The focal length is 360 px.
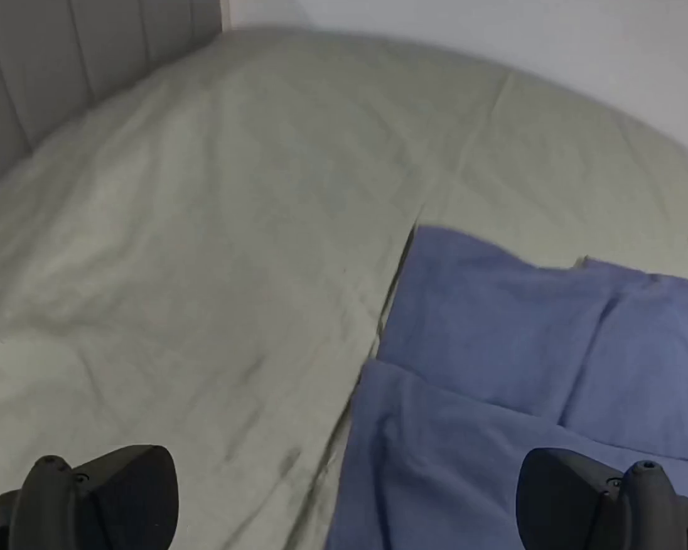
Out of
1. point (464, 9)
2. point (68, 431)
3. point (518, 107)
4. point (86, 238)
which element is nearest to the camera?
point (68, 431)

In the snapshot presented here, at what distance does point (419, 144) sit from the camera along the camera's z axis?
15.56 inches

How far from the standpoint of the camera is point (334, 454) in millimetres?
183

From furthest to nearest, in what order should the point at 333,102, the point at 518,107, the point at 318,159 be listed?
the point at 518,107 > the point at 333,102 > the point at 318,159

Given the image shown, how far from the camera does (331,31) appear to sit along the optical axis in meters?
0.775

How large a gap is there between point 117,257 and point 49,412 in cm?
13.8

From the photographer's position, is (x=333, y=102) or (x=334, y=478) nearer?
(x=334, y=478)

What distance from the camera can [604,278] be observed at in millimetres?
277

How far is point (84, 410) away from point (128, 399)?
0.115 feet

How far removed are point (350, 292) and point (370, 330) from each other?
3.3cm

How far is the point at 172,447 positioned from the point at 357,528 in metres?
0.114

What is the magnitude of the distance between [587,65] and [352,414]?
0.960 m

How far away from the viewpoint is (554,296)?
251mm

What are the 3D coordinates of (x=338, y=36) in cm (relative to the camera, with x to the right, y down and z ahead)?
(-1.6, -56.9, 72.9)

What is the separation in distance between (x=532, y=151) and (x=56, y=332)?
1.832 feet

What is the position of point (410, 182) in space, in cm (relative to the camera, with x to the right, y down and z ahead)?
(6.6, -9.2, 34.3)

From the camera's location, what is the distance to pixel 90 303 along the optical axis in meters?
0.234

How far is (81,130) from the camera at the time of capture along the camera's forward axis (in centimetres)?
41.9

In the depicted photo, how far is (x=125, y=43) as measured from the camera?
48.7cm

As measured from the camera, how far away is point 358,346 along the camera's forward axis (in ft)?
0.746

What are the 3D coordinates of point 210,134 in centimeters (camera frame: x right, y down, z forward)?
(-16.0, -16.9, 38.9)

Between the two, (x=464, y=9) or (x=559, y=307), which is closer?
(x=559, y=307)

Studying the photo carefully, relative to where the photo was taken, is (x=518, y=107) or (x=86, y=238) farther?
(x=518, y=107)
